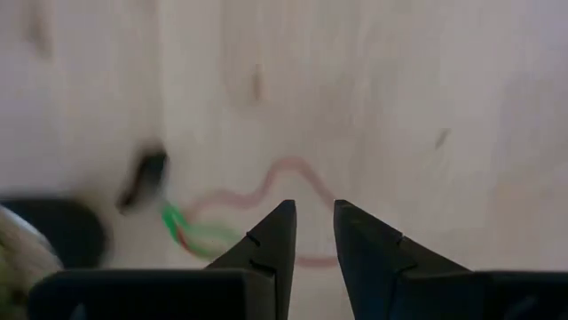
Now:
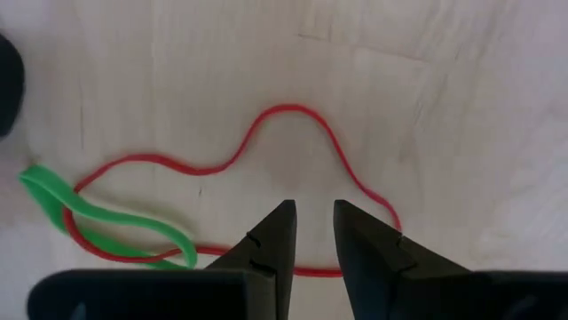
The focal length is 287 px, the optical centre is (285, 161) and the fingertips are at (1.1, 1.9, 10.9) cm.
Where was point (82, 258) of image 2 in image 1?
[183, 257]
